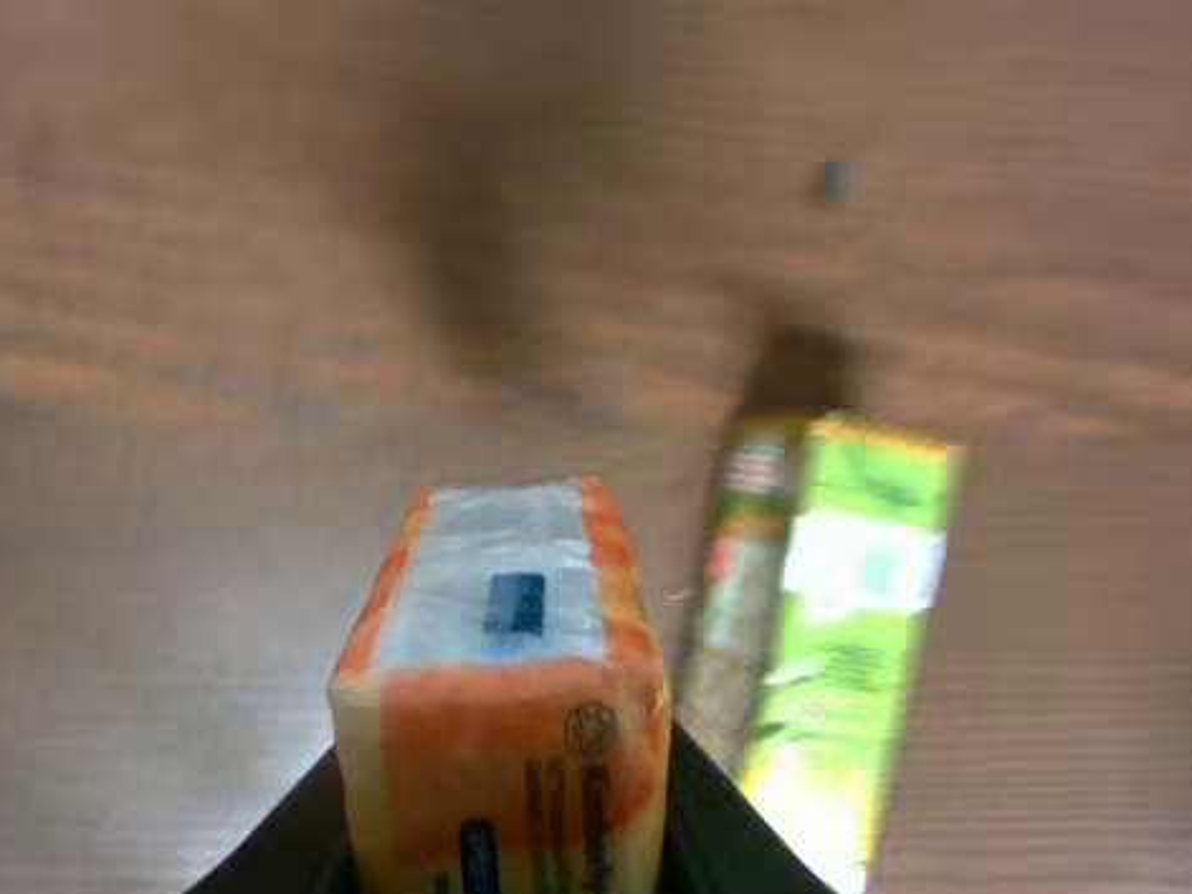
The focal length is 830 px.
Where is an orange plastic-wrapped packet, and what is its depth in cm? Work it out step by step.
Position in the image: (497, 695)
Edge pixels: (330, 695), (666, 695)
Size in the image = 666 - 330 = 336 px
Physical size ≈ 2.6 cm
Depth = focal length · physical size / size in the image = 830 · 2.6 / 336 = 6.4 cm
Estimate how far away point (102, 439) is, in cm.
23.3
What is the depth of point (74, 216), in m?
0.229
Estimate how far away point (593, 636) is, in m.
0.068
